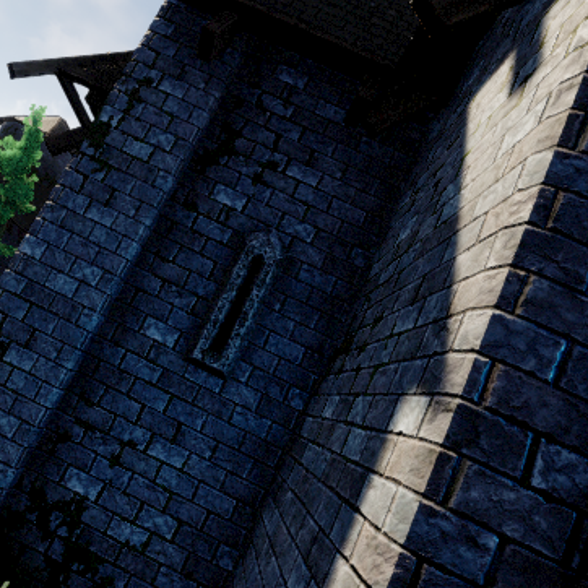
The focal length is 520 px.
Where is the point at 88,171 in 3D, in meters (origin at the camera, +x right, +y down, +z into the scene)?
(-1.98, -1.18, 4.77)

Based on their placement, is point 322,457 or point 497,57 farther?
point 497,57

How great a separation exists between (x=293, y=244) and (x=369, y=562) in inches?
138

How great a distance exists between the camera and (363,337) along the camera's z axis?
3.90 meters

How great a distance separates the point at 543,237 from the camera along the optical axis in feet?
7.06

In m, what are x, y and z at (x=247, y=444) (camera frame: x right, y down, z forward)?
(-0.44, 1.36, 4.72)

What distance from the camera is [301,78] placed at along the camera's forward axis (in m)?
5.51

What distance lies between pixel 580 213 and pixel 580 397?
2.32 ft

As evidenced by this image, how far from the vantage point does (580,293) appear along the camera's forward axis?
83.1 inches

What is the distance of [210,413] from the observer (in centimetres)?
472

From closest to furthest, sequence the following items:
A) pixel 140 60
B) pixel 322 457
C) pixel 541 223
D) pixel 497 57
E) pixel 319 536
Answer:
pixel 541 223, pixel 319 536, pixel 322 457, pixel 497 57, pixel 140 60

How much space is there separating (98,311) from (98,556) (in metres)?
2.13

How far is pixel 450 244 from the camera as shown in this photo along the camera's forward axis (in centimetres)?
289

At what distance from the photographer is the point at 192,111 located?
5036 millimetres

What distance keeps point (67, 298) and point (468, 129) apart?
3546 mm

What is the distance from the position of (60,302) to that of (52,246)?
0.55 m

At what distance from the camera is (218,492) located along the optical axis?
460 cm

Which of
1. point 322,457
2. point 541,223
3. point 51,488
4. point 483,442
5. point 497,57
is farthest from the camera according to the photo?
point 51,488

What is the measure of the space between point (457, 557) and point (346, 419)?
141 cm

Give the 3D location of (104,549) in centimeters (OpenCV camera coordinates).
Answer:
(-165, 222, 437)

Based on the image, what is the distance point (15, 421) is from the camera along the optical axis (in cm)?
425

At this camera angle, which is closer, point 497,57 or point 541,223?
point 541,223

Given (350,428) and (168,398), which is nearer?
(350,428)
